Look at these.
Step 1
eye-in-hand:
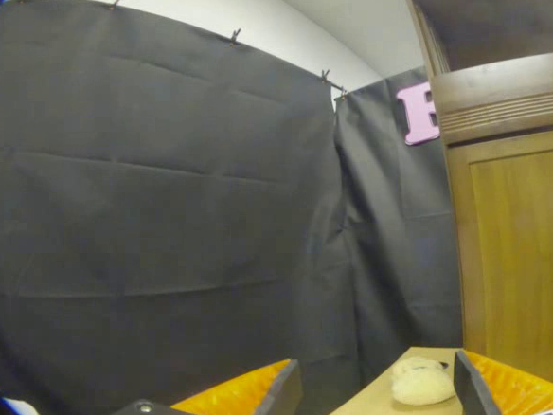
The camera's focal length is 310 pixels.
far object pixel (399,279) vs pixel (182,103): Pixel (399,279).
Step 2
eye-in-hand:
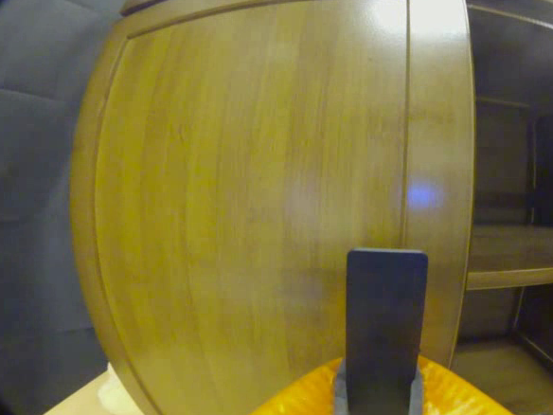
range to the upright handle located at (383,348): 0.100 m.
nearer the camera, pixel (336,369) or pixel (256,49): Pixel (336,369).
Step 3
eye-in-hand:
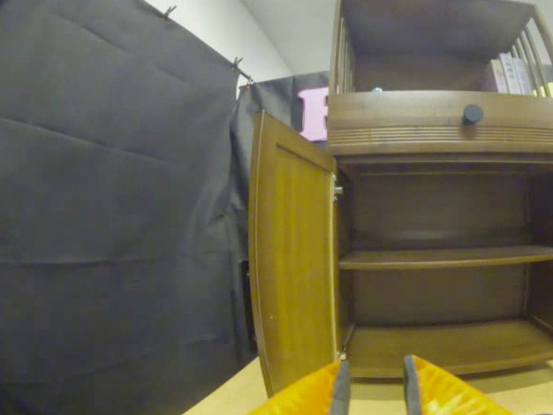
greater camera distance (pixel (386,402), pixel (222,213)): Pixel (222,213).
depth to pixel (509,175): 0.656 m.
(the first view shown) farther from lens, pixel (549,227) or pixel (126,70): Pixel (126,70).
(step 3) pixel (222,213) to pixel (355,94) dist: 1.054 m.
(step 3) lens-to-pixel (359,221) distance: 0.818 m.
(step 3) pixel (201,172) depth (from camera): 1.391 m.
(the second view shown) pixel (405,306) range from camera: 0.098 m.
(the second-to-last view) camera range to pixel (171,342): 0.229 m.
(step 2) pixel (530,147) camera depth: 0.404 m.
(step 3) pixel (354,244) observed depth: 0.821 m.
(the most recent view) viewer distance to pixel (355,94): 0.594 m.
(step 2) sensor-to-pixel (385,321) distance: 0.101 m.
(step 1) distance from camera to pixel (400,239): 1.297 m.
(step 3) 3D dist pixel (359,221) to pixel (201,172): 0.851 m.
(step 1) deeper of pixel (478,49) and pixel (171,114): Pixel (171,114).
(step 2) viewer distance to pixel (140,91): 0.215 m.
